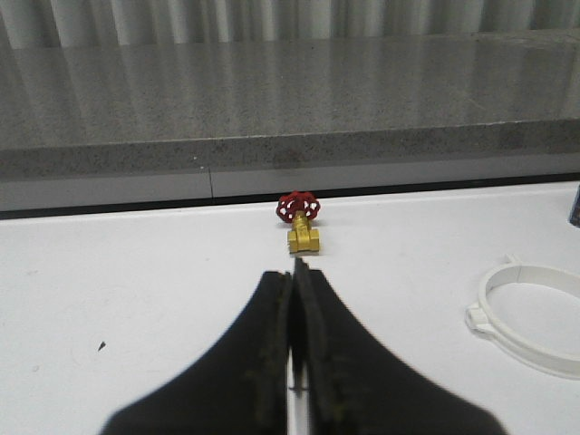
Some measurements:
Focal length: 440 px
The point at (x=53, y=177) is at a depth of 56 centimeters.
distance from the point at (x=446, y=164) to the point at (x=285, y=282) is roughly 53 centimeters
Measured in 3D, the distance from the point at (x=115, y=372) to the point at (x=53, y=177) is 30 centimeters.
